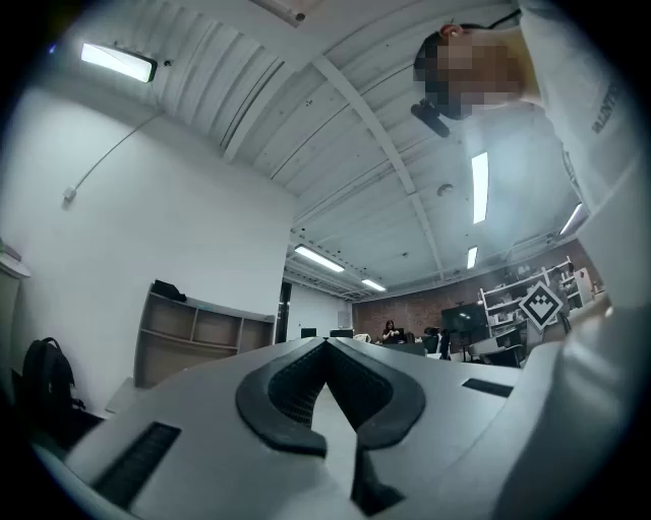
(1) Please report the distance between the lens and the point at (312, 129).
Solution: It's roughly 122 cm from the lens.
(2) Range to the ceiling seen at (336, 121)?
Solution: Around 114 cm.
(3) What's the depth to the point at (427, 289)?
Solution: That's 440 cm.
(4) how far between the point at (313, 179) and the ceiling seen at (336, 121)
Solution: About 73 cm apart.
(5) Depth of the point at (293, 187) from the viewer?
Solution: About 186 cm.
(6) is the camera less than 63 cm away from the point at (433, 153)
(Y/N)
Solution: N.
